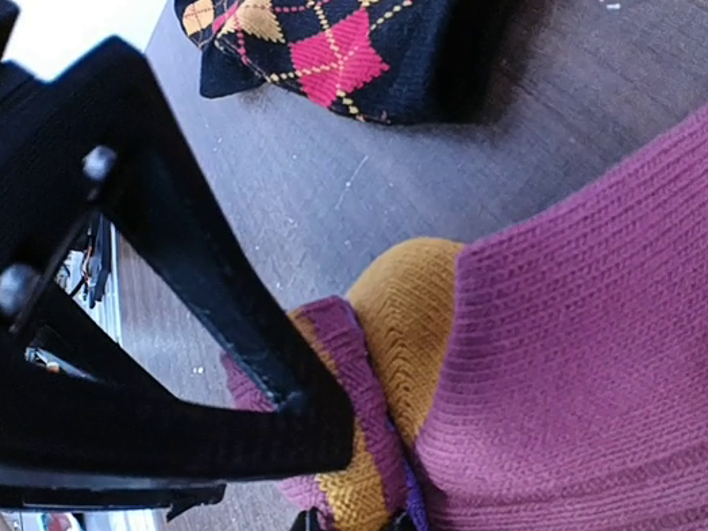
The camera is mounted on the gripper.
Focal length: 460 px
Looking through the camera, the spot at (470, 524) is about 2.9 inches away.
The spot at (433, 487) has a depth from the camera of 3.2 inches.
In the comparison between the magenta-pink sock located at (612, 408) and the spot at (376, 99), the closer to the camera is the magenta-pink sock located at (612, 408).
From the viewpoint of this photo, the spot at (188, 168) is 2.5 inches away.
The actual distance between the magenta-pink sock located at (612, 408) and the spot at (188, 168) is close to 2.9 inches.
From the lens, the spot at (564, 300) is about 2.5 inches away.
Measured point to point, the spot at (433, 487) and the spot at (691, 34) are 3.9 inches apart.
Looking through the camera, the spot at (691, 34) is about 2.4 inches away.
